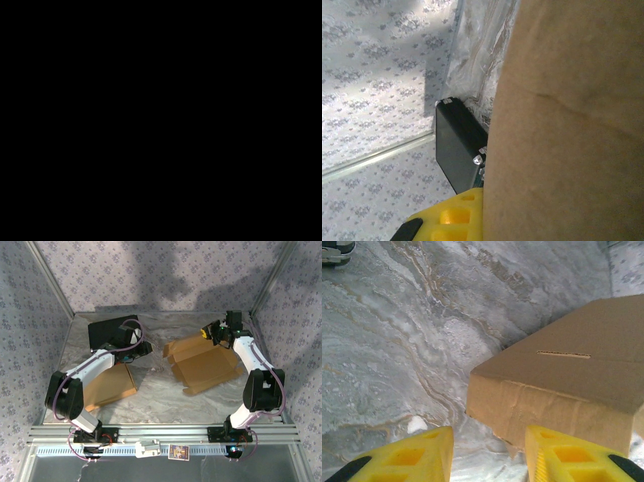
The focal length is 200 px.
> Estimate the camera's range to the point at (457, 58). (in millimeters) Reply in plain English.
It's 469 millimetres away.
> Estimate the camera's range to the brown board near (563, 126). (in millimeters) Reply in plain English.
It's 55 millimetres away.
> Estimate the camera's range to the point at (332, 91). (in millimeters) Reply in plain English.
It's 434 millimetres away.
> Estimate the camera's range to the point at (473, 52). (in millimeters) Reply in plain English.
It's 404 millimetres away.
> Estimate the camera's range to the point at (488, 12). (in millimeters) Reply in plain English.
It's 328 millimetres away.
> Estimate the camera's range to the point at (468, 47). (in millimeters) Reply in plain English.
It's 412 millimetres away.
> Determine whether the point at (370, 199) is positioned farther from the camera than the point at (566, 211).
Yes
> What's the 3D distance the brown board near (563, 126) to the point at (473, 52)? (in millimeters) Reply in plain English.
That's roughly 380 millimetres.
